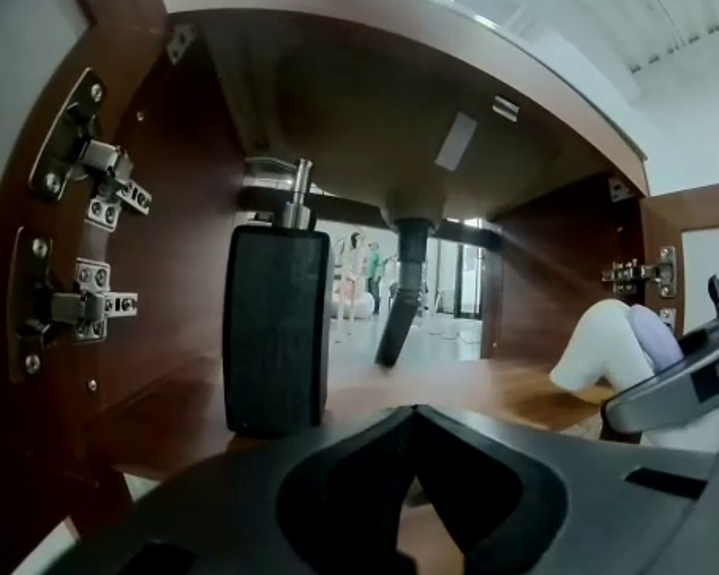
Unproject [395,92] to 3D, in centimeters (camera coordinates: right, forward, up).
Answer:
(2.6, 18.9, 18.5)

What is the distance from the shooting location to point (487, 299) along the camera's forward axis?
20.73 inches

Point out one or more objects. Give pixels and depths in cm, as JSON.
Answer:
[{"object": "black pump dispenser", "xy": [274, 330], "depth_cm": 14.1}]

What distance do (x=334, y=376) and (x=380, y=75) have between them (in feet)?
1.07

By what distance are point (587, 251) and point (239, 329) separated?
464 millimetres

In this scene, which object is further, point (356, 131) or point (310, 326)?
point (356, 131)

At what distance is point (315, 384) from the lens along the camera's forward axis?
0.14m

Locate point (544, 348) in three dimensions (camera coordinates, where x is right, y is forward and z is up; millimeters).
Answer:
(336, 349, -114)

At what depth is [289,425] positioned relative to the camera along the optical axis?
139 millimetres

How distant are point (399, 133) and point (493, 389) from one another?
12.13 inches

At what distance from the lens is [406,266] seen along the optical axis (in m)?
0.30

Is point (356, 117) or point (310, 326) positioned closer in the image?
point (310, 326)

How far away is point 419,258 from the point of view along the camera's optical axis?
11.63 inches

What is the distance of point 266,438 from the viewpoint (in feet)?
0.45

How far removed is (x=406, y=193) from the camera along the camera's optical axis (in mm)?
278

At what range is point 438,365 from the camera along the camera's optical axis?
0.36 metres

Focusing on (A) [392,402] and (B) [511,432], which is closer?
(B) [511,432]

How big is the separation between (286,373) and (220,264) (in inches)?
11.78
